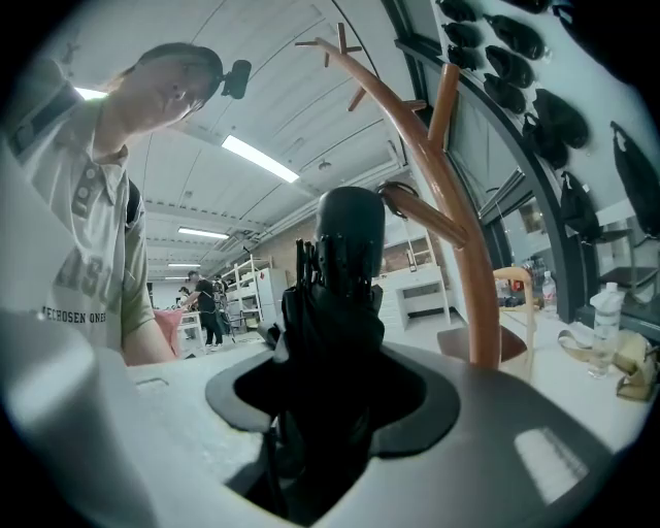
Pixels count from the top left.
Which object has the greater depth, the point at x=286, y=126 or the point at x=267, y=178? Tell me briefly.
The point at x=267, y=178 is deeper.
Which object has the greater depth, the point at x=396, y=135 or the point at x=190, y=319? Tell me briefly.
The point at x=190, y=319 is deeper.
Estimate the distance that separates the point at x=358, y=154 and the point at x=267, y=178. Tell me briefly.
~5.6 ft
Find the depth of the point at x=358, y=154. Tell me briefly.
Approximately 7.8 ft.
